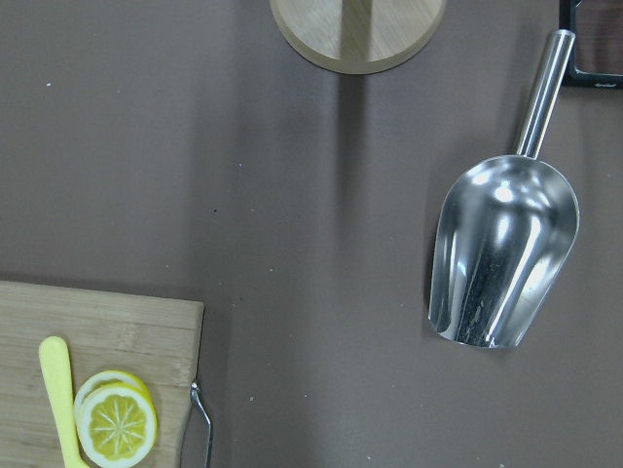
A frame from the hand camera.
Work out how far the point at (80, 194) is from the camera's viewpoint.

14.9 inches

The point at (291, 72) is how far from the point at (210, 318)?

8.5 inches

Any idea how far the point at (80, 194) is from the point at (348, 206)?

8.9 inches

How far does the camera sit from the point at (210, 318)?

14.5 inches

